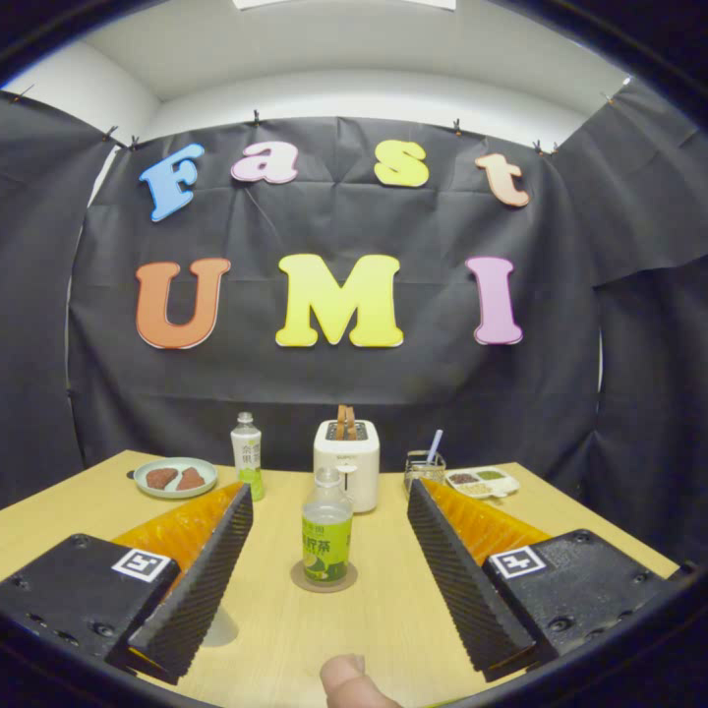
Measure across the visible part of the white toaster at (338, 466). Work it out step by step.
Actual size ≈ 11.9 cm
Opposite edges: (314, 466), (379, 466)
Size in the image = 379 − 314 = 65 px
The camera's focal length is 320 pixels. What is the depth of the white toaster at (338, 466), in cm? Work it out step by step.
Depth = focal length × actual size / size in the image = 320 × 11.9 / 65 = 58.6 cm
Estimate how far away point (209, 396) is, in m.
0.830
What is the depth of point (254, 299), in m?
0.843
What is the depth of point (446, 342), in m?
0.840
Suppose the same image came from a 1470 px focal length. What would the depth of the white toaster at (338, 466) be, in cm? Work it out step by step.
Depth = focal length × actual size / size in the image = 1470 × 11.9 / 65 = 269.1 cm
